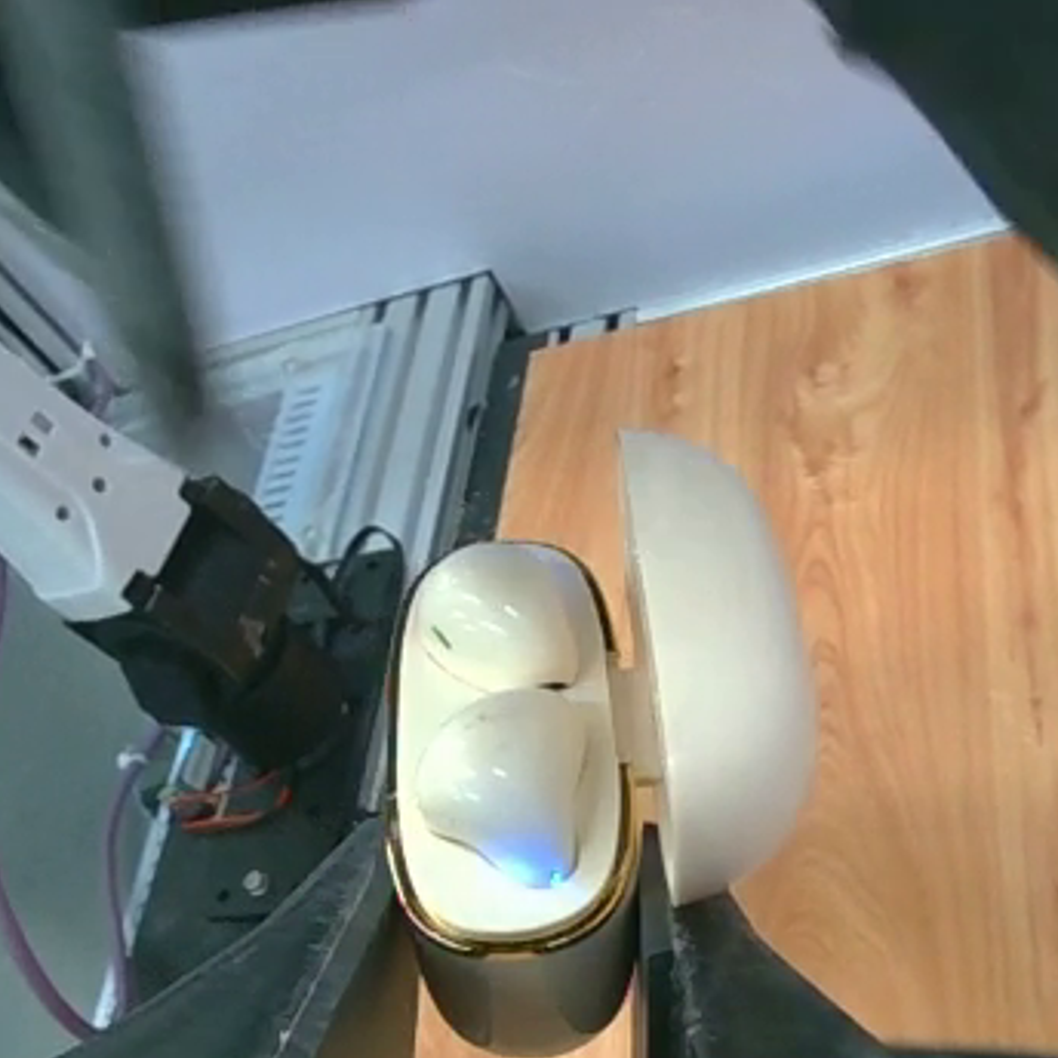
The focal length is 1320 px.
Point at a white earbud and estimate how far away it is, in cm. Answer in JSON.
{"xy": [496, 773], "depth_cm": 11.3}
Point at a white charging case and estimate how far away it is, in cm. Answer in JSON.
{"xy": [687, 687], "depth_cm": 11.1}
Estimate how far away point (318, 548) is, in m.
0.715
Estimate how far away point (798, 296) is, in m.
0.668
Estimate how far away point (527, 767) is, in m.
0.113
